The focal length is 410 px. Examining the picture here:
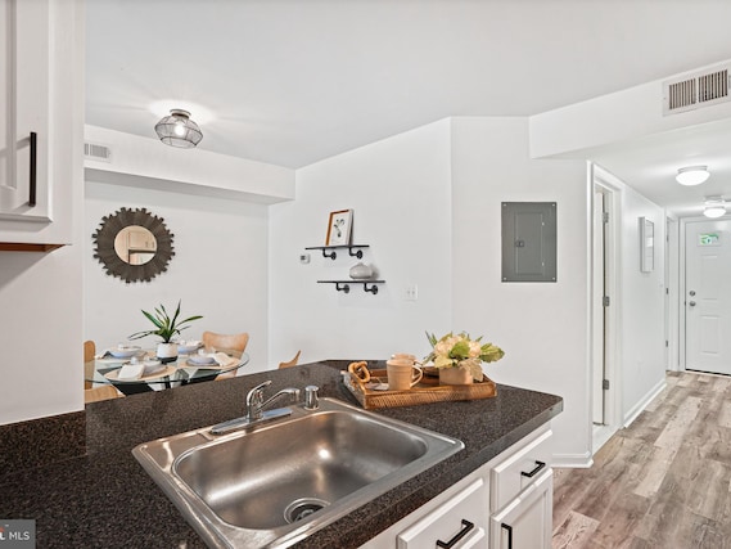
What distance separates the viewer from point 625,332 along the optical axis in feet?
11.6

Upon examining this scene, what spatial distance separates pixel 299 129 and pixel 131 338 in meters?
2.27

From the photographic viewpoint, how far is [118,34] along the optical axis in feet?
5.94

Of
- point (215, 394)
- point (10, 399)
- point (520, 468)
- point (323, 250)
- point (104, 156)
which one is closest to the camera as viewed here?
point (10, 399)

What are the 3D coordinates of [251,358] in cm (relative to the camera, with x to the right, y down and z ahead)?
(-119, 87, 421)

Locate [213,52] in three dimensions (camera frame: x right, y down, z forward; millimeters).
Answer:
(-738, -1079, 1958)

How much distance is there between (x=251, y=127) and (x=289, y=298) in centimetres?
177

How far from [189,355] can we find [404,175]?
203cm

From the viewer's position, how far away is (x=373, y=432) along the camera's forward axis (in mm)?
1255

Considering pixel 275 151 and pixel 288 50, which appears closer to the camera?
pixel 288 50

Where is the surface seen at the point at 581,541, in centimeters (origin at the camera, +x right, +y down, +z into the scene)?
(107, 133, 204)

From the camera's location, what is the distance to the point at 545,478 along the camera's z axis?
1.38 metres

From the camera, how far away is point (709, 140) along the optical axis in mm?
2506

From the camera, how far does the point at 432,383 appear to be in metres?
1.53

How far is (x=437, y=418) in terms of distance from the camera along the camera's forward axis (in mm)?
1267

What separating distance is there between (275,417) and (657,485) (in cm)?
264

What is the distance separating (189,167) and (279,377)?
2.38m

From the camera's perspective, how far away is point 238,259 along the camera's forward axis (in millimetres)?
4172

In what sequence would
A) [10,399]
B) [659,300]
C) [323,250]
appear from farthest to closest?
[659,300] > [323,250] > [10,399]

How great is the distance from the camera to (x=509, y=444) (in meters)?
1.16

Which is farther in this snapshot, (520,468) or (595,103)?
(595,103)

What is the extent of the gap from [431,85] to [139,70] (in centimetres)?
158

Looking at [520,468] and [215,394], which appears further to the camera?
[215,394]
